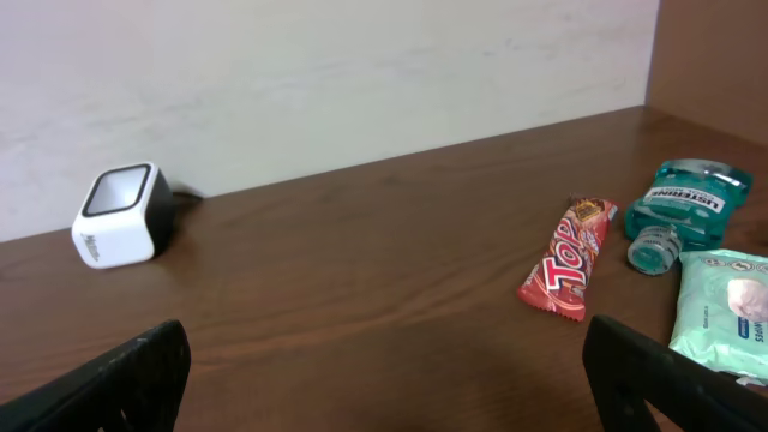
Q1. What about the red candy bar, within 40 centimetres of the jaw tips? Answer in JSON.
A1. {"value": true}

Q2. For the teal mouthwash bottle, what's the left/right correction for the gripper? (Unit: cm) Answer in JSON. Positive means right.
A2. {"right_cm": 26.1}

Q3. Approach-axis distance from fingertips to the teal mouthwash bottle, please. (Unit: cm) Answer in JSON.
A3. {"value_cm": 24.5}

Q4. The pale wipes packet — how far ahead of the fingertips along the approach axis? (Unit: cm) Answer in JSON.
A4. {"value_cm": 13.1}

Q5. How far across, left or right, is the pale wipes packet from the jaws? (Unit: cm) Answer in JSON. Use signs: + is right.
A5. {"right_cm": 22.2}

